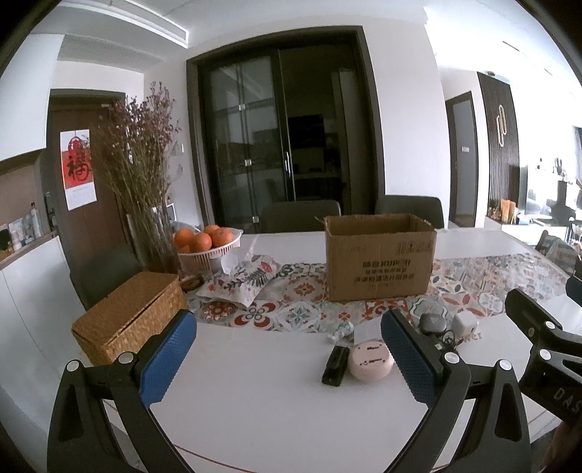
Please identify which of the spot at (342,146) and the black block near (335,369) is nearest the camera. the black block near (335,369)
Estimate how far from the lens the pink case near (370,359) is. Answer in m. Maybe 0.275 m.
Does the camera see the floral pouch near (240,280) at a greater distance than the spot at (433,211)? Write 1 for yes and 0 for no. 0
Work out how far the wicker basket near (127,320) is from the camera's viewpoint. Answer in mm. I'd estimate 301 mm.
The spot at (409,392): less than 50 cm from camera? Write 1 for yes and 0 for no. 1
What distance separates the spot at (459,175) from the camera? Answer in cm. It's roughly 284.3 cm from the lens.
